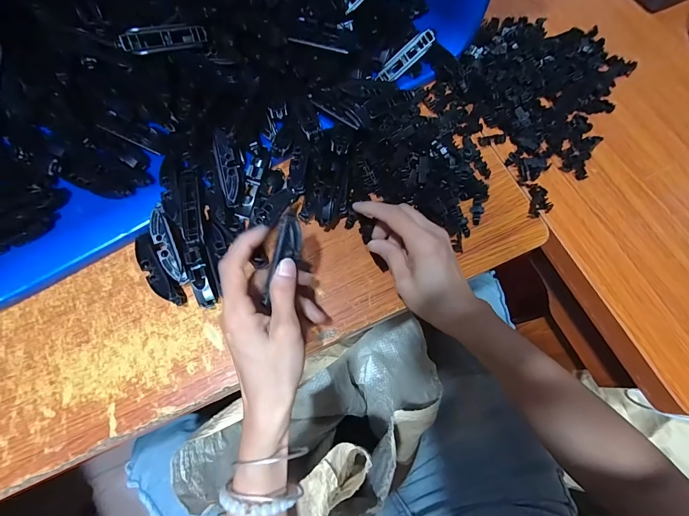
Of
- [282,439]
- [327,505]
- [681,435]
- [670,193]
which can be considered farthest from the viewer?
[681,435]

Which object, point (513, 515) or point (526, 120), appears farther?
point (526, 120)

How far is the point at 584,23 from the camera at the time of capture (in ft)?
1.507

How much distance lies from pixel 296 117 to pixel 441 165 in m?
0.155

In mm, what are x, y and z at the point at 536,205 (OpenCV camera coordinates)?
(210, -57, 368)

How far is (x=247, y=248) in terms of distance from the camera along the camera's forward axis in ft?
0.801

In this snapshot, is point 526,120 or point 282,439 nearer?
point 282,439

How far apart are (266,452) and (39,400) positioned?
212 mm

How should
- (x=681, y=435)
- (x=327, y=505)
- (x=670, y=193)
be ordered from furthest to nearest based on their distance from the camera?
(x=681, y=435) > (x=670, y=193) > (x=327, y=505)

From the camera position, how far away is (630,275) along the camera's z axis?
35.0 centimetres

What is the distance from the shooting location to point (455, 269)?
27.5cm

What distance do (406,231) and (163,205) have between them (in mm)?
229

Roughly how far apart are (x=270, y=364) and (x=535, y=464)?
343 mm

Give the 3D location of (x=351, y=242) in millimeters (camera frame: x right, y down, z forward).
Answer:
(7, -16, 348)

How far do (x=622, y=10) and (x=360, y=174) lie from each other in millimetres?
473

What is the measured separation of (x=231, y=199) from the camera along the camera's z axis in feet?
1.055

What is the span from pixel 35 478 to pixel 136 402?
0.291 feet

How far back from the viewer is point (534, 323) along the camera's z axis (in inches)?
20.13

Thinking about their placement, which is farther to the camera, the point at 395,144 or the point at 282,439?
the point at 395,144

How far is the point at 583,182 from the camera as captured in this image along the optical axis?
15.09 inches

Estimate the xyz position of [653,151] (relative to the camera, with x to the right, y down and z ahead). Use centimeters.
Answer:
(37.1, -12.8, 40.4)

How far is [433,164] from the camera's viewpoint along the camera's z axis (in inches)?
13.52

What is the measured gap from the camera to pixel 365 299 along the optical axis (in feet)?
1.080
